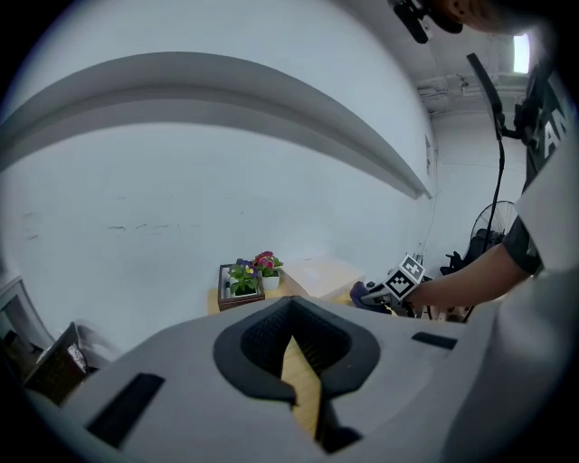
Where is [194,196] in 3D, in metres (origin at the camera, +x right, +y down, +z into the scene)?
(-0.316, -0.114, 0.390)

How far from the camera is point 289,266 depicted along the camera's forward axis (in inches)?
23.18

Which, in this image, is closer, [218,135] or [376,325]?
[376,325]

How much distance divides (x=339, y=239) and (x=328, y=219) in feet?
0.531

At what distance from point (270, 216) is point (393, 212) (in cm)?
120.6

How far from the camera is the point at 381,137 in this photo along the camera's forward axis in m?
0.557

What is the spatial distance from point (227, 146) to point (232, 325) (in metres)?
0.517

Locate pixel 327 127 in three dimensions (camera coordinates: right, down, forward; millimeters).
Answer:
(189, -520, 572)

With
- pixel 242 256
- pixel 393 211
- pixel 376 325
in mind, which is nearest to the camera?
pixel 376 325

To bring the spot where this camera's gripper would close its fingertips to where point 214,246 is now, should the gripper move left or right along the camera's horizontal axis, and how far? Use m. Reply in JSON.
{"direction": "left", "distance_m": 0.280}

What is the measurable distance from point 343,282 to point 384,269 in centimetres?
118.3

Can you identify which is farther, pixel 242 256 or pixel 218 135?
pixel 242 256

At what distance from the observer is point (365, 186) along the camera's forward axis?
81.1 cm

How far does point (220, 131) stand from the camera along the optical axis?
0.377 metres

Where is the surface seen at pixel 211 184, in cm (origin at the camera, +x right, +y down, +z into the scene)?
(-26.4, -15.5, 40.9)

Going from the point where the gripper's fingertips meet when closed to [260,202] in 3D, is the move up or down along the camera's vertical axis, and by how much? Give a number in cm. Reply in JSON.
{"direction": "up", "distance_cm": 16.4}

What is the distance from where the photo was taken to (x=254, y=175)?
0.474m

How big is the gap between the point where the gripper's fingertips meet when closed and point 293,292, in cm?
42.6

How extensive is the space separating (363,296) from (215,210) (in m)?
0.565

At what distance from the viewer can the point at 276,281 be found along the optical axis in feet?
1.637

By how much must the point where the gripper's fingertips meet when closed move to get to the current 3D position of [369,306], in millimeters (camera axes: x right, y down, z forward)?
(239, 181, 249)

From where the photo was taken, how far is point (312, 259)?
26.77 inches

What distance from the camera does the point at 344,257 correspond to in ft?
2.758

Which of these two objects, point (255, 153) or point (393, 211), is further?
point (393, 211)

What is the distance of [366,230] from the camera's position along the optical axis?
0.914m

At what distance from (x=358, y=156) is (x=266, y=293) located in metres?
0.889

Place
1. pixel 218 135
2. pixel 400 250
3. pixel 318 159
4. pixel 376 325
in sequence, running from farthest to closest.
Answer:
pixel 400 250, pixel 318 159, pixel 218 135, pixel 376 325
